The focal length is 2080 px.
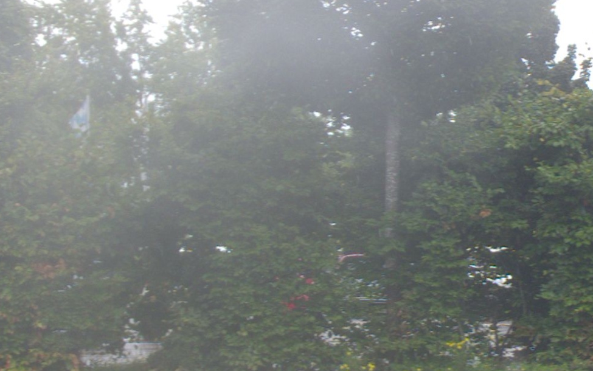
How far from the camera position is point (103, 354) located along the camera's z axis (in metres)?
18.5

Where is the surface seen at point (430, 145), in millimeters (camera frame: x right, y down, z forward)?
(1177, -346, 18295)

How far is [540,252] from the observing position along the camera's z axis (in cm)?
1792

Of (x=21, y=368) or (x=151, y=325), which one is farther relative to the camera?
(x=151, y=325)

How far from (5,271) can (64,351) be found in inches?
32.7

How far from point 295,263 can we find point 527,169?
2167 millimetres

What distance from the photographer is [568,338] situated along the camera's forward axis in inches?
688

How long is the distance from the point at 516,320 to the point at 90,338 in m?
3.79

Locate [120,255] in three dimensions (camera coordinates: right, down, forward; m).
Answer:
(-1.52, 0.60, 18.04)

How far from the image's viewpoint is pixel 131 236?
1792 cm

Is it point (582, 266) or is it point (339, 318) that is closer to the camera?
point (582, 266)

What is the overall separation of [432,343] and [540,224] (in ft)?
4.71

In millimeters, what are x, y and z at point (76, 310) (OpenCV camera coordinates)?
(-1840, 1041, 17562)

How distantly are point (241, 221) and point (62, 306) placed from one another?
65.1 inches

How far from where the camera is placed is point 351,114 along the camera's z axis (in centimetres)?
1808

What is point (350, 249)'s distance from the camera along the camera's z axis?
696 inches

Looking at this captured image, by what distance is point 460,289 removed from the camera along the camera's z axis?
17.5m

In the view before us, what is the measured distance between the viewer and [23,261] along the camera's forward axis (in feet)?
57.8

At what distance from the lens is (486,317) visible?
18.0 metres

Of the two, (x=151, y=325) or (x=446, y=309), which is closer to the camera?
(x=446, y=309)

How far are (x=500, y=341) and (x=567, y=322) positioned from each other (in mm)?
679
